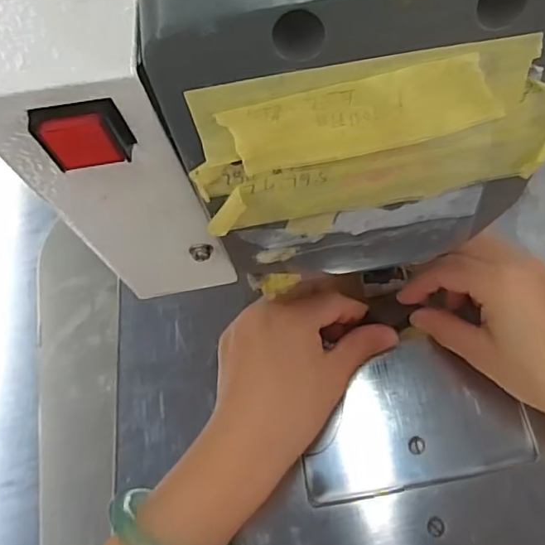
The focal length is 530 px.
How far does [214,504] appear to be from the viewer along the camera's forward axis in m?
0.270

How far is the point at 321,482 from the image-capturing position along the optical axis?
0.315 m

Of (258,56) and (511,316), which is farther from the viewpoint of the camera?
(511,316)

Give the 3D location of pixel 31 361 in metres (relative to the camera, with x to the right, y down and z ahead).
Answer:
(-0.171, 0.059, 0.429)

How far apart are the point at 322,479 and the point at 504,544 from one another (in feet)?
0.329

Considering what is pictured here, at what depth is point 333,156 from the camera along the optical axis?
0.481 ft

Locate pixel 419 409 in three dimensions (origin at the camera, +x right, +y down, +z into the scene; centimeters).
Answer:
(8.9, 7.7, 31.9)

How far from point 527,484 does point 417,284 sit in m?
0.121

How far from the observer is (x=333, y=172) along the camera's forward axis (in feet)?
0.504

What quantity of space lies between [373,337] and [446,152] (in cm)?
18.2

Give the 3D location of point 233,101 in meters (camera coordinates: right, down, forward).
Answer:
(-0.008, -0.043, 0.128)

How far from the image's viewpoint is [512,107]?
0.446 feet

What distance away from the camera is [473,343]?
0.285 metres

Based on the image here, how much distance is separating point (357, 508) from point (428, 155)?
225 mm

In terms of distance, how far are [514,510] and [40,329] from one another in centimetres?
34.5

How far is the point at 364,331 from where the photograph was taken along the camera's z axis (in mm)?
317

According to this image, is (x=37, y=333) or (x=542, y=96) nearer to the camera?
(x=542, y=96)

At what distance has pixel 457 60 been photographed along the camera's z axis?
12.2 cm

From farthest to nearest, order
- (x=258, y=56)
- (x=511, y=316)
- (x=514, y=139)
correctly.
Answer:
(x=511, y=316) > (x=514, y=139) > (x=258, y=56)

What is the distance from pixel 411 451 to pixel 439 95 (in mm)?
238

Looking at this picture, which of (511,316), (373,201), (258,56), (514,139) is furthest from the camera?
(511,316)

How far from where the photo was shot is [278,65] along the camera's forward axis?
120 mm

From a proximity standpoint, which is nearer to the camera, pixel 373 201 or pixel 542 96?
pixel 542 96
